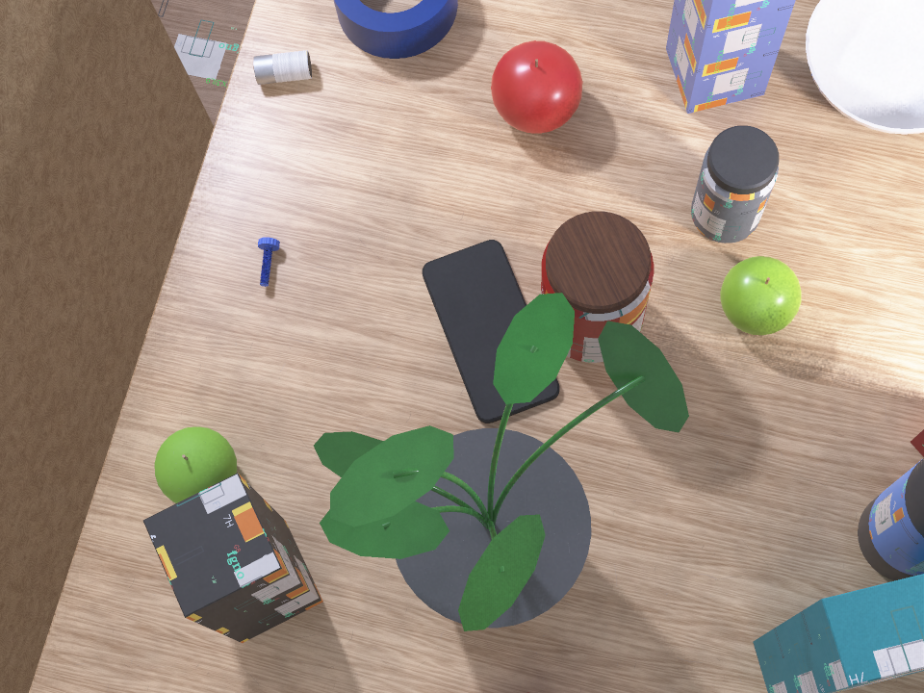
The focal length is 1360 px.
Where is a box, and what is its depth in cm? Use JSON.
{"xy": [232, 560], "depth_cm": 93.6}
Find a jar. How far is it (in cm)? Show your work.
Position in the image: (599, 275)
Edge pixels: (541, 286), (651, 286)
Apparent size = 651 - 541 = 110 px
Real size ≈ 8.5 cm
Distance = focal length · real size / apparent size = 1360 · 8.5 / 110 = 105.1 cm
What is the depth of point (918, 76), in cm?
122.4
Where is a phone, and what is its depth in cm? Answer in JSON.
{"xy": [478, 320], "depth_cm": 117.2}
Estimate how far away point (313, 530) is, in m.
1.13
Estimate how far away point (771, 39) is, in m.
1.13
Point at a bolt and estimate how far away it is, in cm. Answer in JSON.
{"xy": [267, 257], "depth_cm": 119.4}
